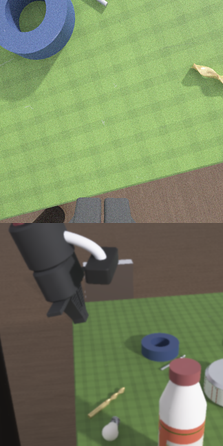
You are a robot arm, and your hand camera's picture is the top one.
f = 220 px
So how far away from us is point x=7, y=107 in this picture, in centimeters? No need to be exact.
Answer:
Close to 18 cm.
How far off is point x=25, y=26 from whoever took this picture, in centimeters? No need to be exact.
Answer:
That's 18 cm.
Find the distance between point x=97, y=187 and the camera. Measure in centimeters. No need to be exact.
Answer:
About 17 cm.
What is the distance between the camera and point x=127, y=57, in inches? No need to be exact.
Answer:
Around 7 in.
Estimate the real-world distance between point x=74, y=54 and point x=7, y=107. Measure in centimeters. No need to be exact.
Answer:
About 7 cm.
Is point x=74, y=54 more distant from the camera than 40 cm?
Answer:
no
